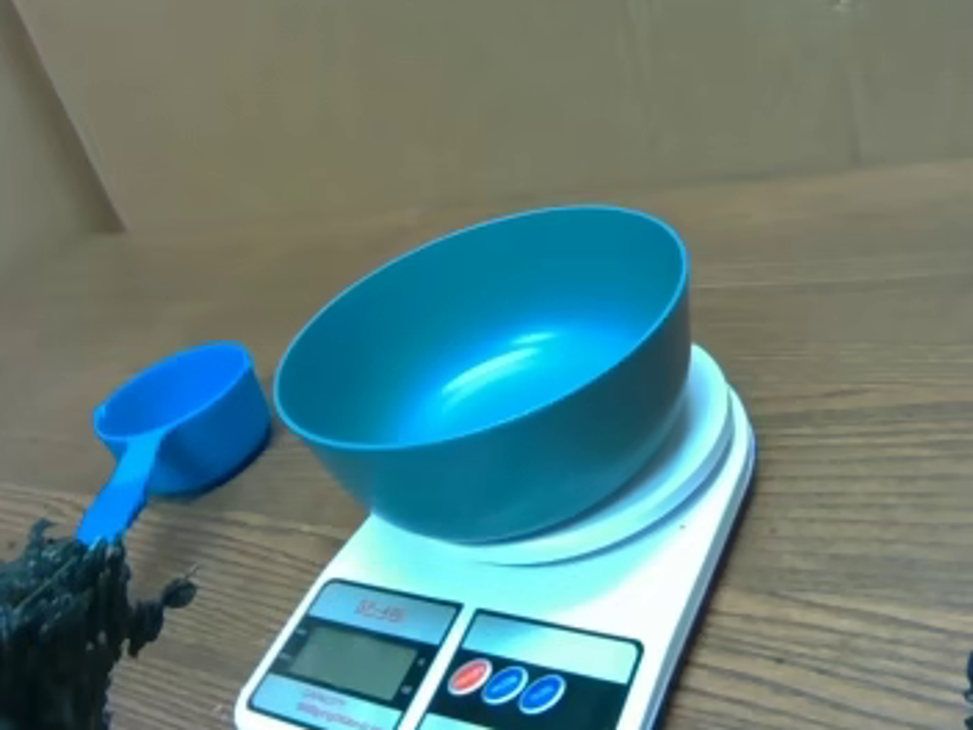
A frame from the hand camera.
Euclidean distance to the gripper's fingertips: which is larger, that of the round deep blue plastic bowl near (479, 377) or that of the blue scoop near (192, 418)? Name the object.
blue scoop
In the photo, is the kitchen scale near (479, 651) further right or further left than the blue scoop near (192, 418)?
right
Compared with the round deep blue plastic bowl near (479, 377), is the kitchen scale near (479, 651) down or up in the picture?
down
